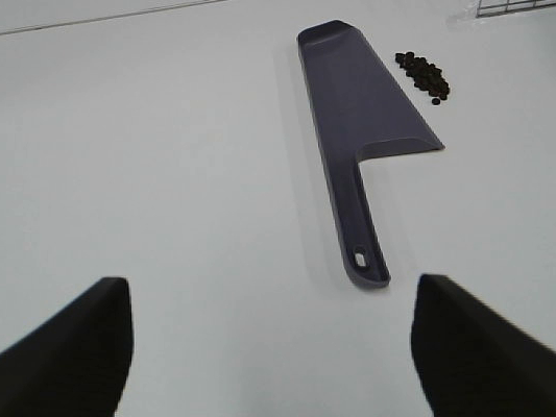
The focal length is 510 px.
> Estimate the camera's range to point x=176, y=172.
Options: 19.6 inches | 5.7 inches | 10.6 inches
19.6 inches
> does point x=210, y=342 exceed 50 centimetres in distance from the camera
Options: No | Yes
No
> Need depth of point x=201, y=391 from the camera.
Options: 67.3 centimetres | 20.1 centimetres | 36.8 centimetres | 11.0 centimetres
36.8 centimetres
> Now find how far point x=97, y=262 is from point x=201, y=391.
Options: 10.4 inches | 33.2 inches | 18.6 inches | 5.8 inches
5.8 inches
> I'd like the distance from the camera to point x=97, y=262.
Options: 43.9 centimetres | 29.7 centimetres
43.9 centimetres
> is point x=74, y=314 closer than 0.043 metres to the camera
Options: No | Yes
No
